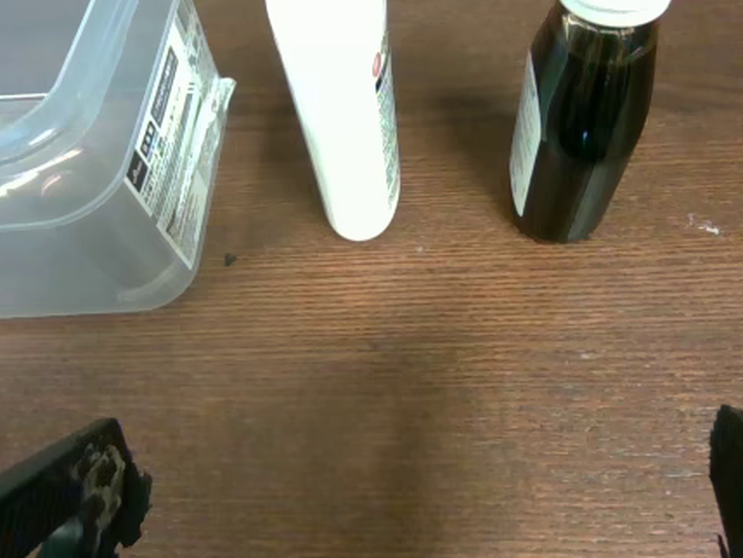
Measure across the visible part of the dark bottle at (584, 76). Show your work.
True size ≈ 3.5 cm
Endpoints: (529, 61), (650, 96)
Size in the image = sqrt((650 - 529)^2 + (96 - 61)^2) = 126 px
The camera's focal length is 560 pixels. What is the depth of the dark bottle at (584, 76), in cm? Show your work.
Depth = focal length * true size / size in the image = 560 * 3.5 / 126 = 15.6 cm
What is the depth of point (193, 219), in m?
0.201
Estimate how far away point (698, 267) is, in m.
0.203
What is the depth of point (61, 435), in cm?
18.7
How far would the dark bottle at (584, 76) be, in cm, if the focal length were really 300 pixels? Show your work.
Depth = focal length * true size / size in the image = 300 * 3.5 / 126 = 8.3 cm
